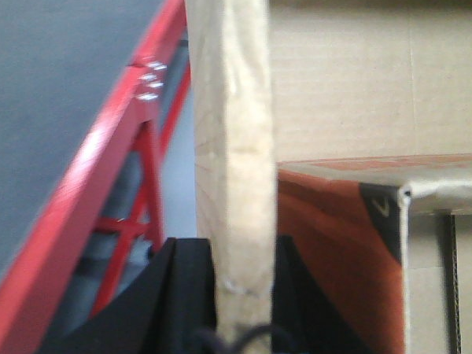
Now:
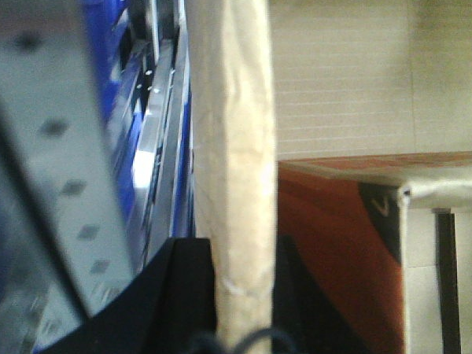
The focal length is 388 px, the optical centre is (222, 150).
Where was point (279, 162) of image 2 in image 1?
[279, 163]
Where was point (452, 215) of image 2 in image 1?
[453, 216]
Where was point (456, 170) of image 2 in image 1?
[457, 172]
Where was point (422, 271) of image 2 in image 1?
[423, 272]
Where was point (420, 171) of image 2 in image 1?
[421, 174]
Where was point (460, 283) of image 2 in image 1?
[460, 284]
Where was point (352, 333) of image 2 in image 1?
on the gripper
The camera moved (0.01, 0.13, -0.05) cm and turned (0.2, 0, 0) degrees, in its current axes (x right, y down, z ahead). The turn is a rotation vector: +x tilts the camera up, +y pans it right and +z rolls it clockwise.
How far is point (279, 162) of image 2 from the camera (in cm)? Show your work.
Match in image 1: (279, 163)
Lens distortion: small
Without the rotation = (279, 163) rotated by (-0.2, 0, 0) degrees = (279, 164)
Disparity in y = 164 - 162 = 2 px, too small to triangulate
Estimated depth ~ 21.7 cm
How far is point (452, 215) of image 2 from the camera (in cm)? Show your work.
Match in image 1: (453, 216)
Lens distortion: small
Without the rotation = (453, 216) rotated by (-0.2, 0, 0) degrees = (453, 217)
Disparity in y = 217 - 215 = 2 px, too small to triangulate
Estimated depth ~ 26.2 cm
